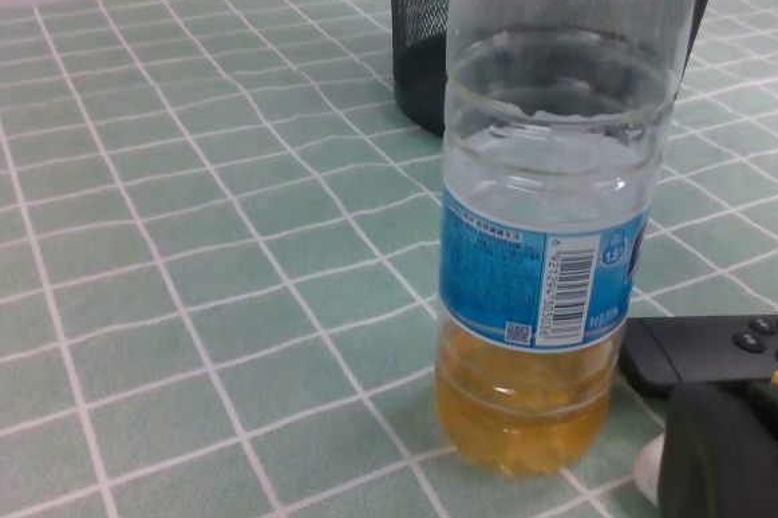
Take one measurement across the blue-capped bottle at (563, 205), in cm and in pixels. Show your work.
Real span ≈ 5.8 cm
Edge pixels: (443, 201), (648, 208)
Apparent span = √((648 - 443)² + (208 - 201)²) = 205 px
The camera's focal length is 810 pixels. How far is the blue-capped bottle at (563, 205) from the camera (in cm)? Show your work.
Depth = focal length · real span / apparent span = 810 · 5.8 / 205 = 22.9 cm
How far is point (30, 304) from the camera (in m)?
0.347
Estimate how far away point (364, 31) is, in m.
0.622
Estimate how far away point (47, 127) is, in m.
0.476
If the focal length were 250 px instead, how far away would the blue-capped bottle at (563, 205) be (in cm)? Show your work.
Depth = focal length · real span / apparent span = 250 · 5.8 / 205 = 7.1 cm
